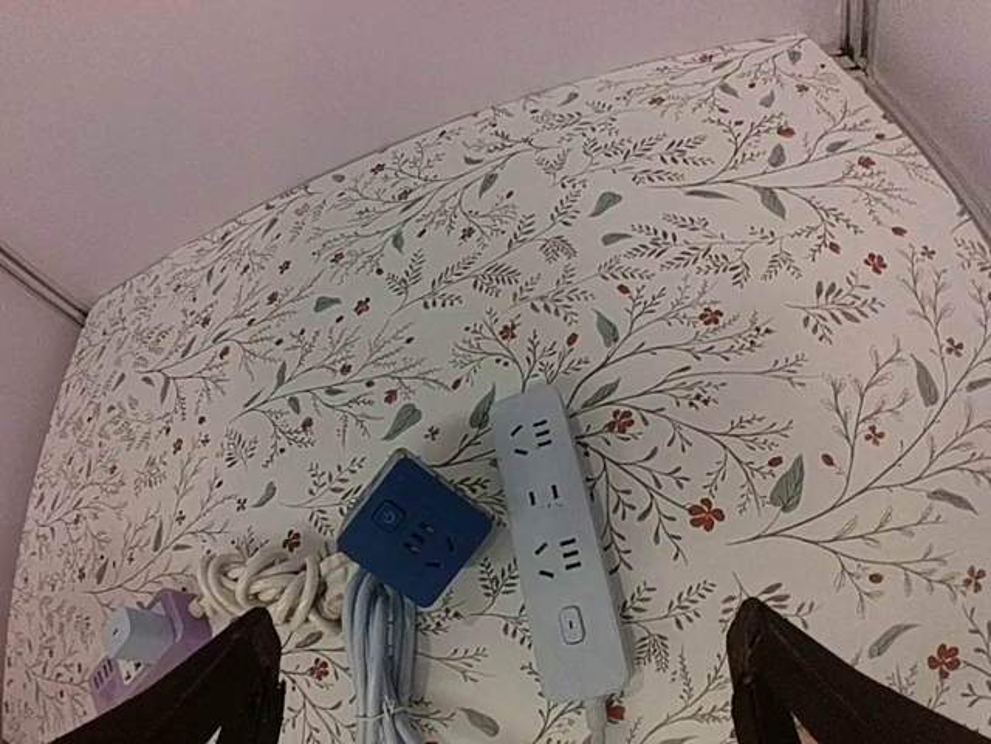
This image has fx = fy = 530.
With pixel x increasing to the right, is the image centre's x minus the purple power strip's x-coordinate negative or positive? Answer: positive
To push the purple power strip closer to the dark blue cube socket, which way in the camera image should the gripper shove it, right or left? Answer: right
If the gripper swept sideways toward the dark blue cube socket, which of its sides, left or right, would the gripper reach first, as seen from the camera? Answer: right
